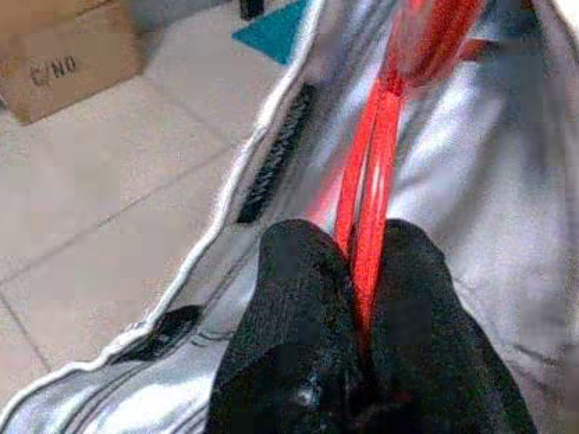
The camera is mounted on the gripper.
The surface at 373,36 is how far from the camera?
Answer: ~11.8 cm.
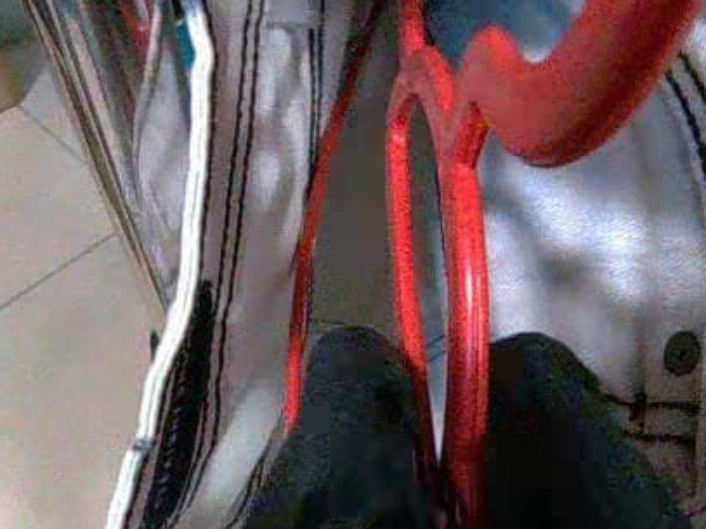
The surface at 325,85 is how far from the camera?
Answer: ~14.5 cm.
